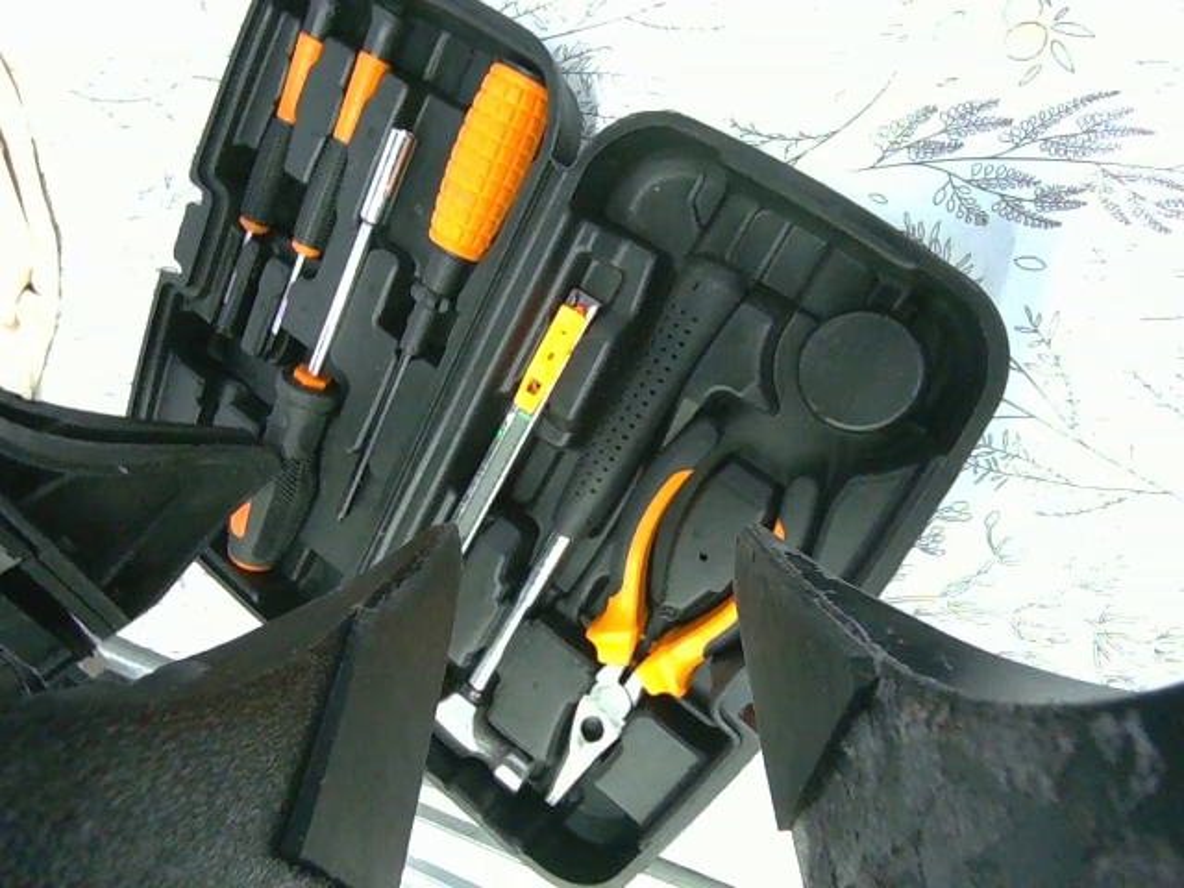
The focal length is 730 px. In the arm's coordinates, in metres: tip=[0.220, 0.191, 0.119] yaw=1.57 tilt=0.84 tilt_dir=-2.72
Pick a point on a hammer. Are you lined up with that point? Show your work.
Hammer: at (639, 407)
Where the gripper would land, going straight down: (712, 479)
Error right in the picture ≈ -0.024 m
Error up in the picture ≈ 0.021 m
Picture right, in the arm's axes = (cos(yaw), sin(yaw)) = (cos(1.57), sin(1.57)) = (0.001, 1.000)
Picture up, in the arm's axes = (-sin(yaw), cos(yaw)) = (-1.000, 0.001)
Move = error right × picture right + error up × picture up = -0.024 × (0.001, 1.000) + 0.021 × (-1.000, 0.001) = (-0.021, -0.024) m
New position = tip + move = (0.220, 0.191) + (-0.021, -0.024) = (0.199, 0.167) m
Length of the move = √((-0.021)² + (-0.024)²) = 0.032 m
Lined up (within 0.02 m)? 0.032 ≥ 0.02, so no
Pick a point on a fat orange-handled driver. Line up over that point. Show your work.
Fat orange-handled driver: at (485, 158)
Where the gripper would land, going straight down: (712, 479)
Error right in the picture ≈ -0.073 m
Error up in the picture ≈ 0.102 m
Picture right, in the arm's axes = (cos(yaw), sin(yaw)) = (cos(1.57), sin(1.57)) = (0.001, 1.000)
Picture up, in the arm's axes = (-sin(yaw), cos(yaw)) = (-1.000, 0.001)
Move = error right × picture right + error up × picture up = -0.073 × (0.001, 1.000) + 0.102 × (-1.000, 0.001) = (-0.102, -0.073) m
New position = tip + move = (0.220, 0.191) + (-0.102, -0.073) = (0.118, 0.118) m
Length of the move = √((-0.102)² + (-0.073)²) = 0.125 m
Lined up before moving (within 0.02 m)? 0.125 ≥ 0.02, so no
